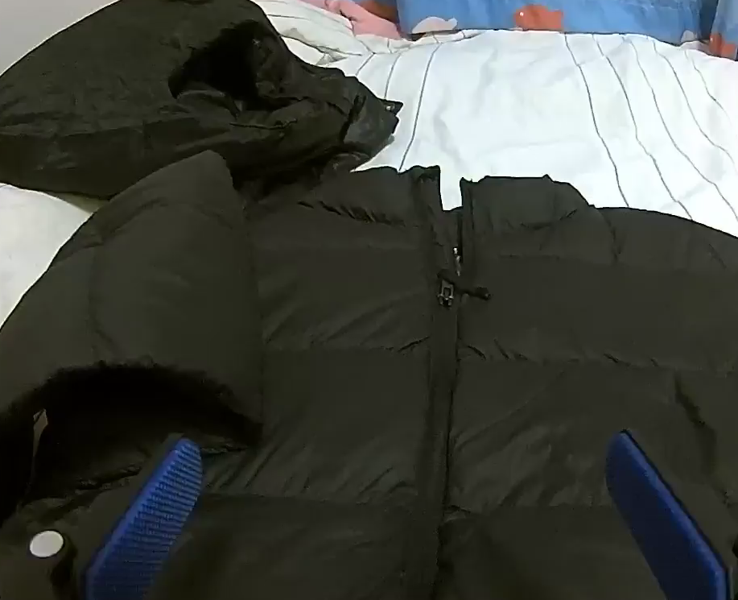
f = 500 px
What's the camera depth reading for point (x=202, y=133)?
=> 406 millimetres.
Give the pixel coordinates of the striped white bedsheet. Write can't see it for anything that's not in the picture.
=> (x=602, y=124)
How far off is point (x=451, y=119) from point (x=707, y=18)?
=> 697 millimetres.
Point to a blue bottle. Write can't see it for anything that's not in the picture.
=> can't see it
